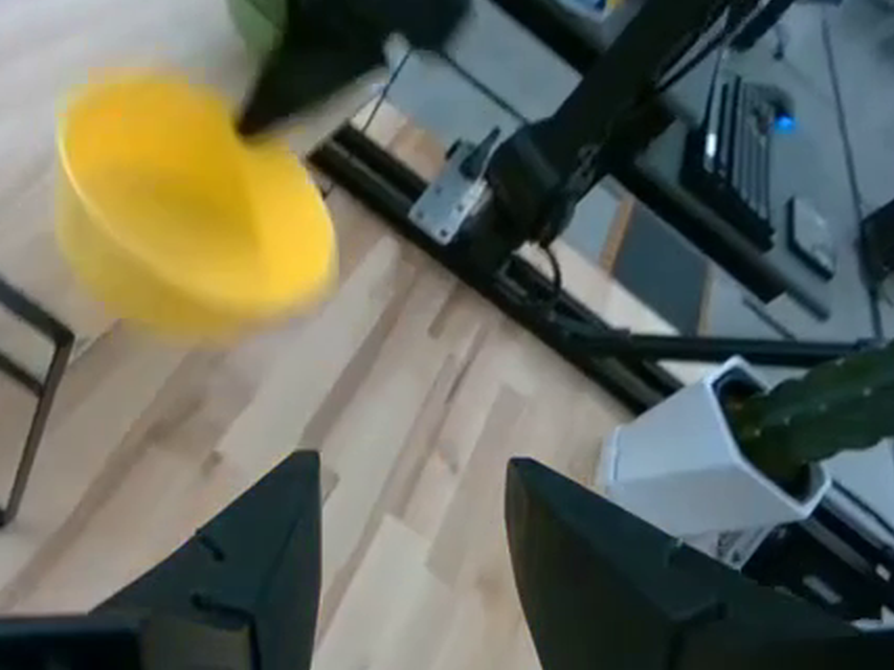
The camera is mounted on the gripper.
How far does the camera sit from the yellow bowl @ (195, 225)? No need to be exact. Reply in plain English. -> Looks like 31 cm.
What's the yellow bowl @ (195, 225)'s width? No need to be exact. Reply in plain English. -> It's about 11 cm across.
